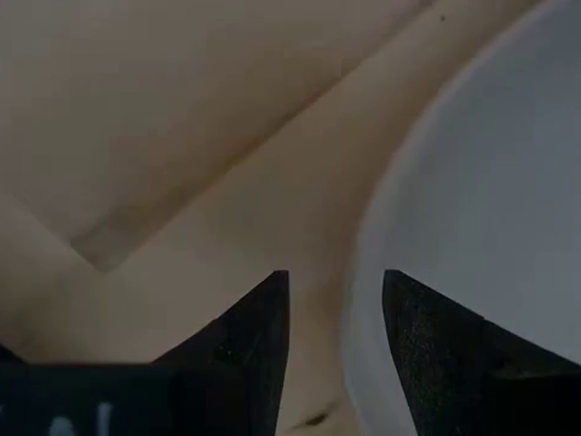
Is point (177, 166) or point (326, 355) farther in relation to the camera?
point (326, 355)

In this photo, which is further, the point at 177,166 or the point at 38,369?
the point at 177,166

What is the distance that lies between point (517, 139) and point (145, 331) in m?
0.130

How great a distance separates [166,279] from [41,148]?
4.8 cm

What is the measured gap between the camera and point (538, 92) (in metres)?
0.112

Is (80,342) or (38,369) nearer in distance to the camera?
(38,369)

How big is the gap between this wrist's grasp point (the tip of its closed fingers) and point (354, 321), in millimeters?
26

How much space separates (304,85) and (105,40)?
0.049 m

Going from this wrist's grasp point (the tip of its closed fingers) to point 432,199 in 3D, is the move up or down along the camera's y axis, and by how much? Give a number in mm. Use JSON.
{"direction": "up", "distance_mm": 26}

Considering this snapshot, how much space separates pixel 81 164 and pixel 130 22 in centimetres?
3.8

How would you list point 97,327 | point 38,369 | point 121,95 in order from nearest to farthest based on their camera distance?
point 38,369
point 121,95
point 97,327

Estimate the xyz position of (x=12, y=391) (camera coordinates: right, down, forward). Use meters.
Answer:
(-0.024, 0.015, 0.035)

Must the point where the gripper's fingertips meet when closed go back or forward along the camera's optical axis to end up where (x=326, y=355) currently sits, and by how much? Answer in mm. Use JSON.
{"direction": "forward", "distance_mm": 27}

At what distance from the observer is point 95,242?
0.373ft

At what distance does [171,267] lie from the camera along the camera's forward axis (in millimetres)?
118

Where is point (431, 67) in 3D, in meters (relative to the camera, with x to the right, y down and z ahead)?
(0.038, -0.041, 0.105)

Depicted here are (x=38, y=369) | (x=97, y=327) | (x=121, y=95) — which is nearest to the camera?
(x=38, y=369)

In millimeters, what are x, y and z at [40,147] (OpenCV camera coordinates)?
(-64, -18, 103)

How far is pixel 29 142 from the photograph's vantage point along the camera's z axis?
10.2cm

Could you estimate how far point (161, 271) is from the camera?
0.116m

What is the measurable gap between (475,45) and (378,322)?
0.289 ft

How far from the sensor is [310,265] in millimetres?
123

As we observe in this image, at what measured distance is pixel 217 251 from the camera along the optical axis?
0.118 metres

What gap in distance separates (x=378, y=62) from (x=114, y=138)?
0.072 m

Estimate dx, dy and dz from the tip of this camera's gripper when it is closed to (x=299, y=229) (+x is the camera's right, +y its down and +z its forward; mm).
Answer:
(-11, -16, 9)

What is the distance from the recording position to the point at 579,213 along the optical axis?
127 millimetres

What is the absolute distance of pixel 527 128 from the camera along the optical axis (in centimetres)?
11.6
